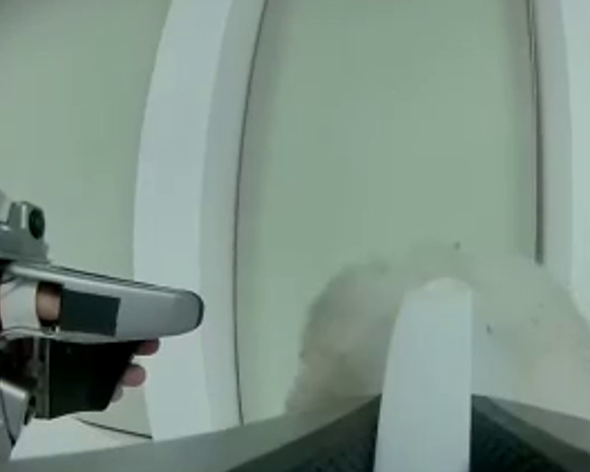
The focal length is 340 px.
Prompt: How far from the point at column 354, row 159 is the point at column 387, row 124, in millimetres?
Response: It's about 131 millimetres.

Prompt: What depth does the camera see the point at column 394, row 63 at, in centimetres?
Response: Around 85 centimetres.

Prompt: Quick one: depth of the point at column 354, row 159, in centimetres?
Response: 88 centimetres from the camera.

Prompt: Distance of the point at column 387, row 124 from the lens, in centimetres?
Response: 85 centimetres, roughly.

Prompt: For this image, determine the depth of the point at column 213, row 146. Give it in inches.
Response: That's 34 inches.

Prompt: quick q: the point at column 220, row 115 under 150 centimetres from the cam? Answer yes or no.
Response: yes

